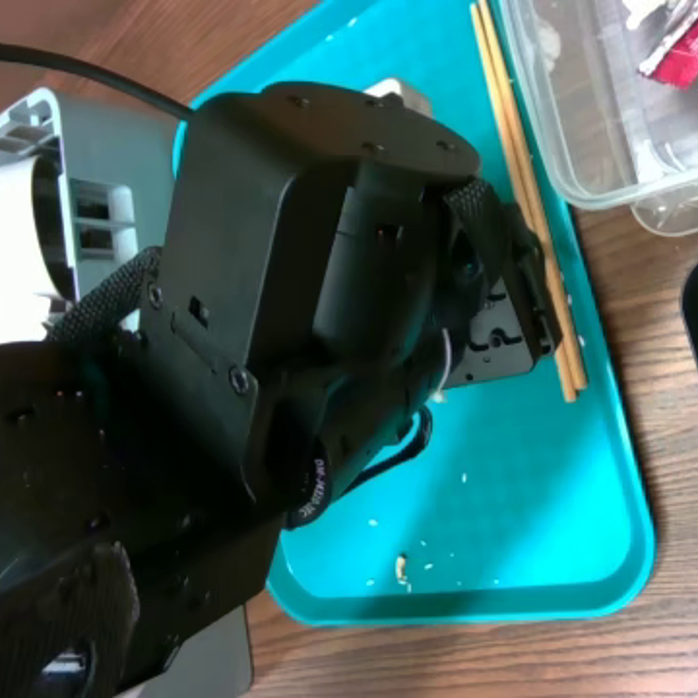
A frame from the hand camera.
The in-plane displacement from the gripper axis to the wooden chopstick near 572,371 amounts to 3 inches right and 3 inches down.
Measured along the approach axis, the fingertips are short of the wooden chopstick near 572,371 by 9 inches.
